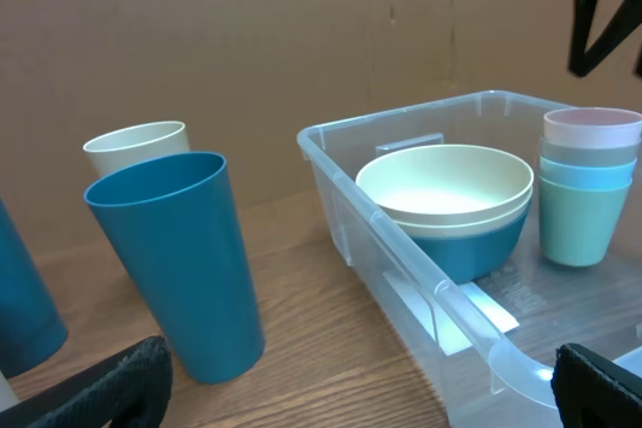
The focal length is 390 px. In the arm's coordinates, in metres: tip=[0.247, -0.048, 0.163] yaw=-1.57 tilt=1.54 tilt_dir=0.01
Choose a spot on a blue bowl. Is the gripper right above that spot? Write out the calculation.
Blue bowl: at (466, 257)
Where the gripper would land: below the image
Offset right in the image ≈ 0.076 m
Offset up in the image ≈ 0.216 m
Image right, in the arm's axes = (cos(yaw), sin(yaw)) = (cos(-1.57), sin(-1.57)) = (0.001, -1.000)
Image up, in the arm's axes = (-sin(yaw), cos(yaw)) = (1.000, 0.001)
Move = offset right * image right + offset up * image up = 0.076 * (0.001, -1.000) + 0.216 * (1.000, 0.001) = (0.216, -0.076) m
Target = tip + move = (0.247, -0.048) + (0.216, -0.076) = (0.463, -0.124) m
Distance to move = sqrt(0.216^2 + (-0.076)^2) = 0.229 m
Lined up (within 0.02 m)? 0.229 >= 0.02, so no
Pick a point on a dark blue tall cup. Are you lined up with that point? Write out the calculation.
Dark blue tall cup: at (162, 204)
Where the gripper would land: below the image
Offset right in the image ≈ -0.121 m
Offset up in the image ≈ 0.137 m
Image right, in the arm's axes = (cos(yaw), sin(yaw)) = (cos(-1.57), sin(-1.57)) = (0.001, -1.000)
Image up, in the arm's axes = (-sin(yaw), cos(yaw)) = (1.000, 0.001)
Move = offset right * image right + offset up * image up = -0.121 * (0.001, -1.000) + 0.137 * (1.000, 0.001) = (0.137, 0.121) m
Target = tip + move = (0.247, -0.048) + (0.137, 0.121) = (0.384, 0.073) m
Distance to move = sqrt(0.137^2 + 0.121^2) = 0.183 m
Lined up (within 0.02 m)? 0.183 >= 0.02, so no
